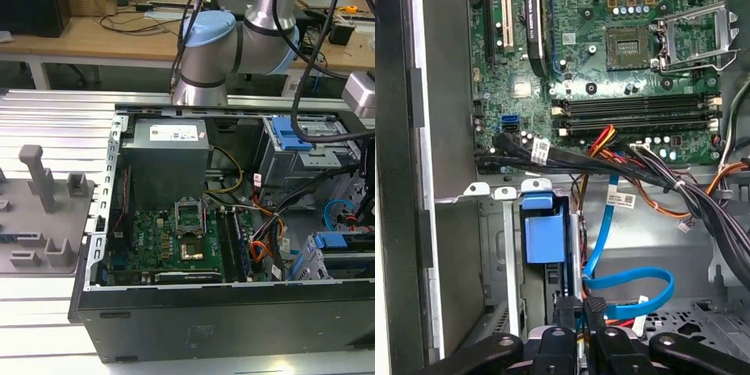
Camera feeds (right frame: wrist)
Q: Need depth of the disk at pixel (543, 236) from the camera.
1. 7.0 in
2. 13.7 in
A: 1
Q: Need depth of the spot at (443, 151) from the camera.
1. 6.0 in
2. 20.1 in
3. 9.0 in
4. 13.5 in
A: 3
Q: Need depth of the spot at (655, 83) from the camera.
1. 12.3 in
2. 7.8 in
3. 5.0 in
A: 1
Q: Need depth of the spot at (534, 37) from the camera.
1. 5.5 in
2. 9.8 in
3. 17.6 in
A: 2
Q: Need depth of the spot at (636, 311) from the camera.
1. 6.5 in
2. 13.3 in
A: 1
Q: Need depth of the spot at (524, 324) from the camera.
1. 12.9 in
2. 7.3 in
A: 2
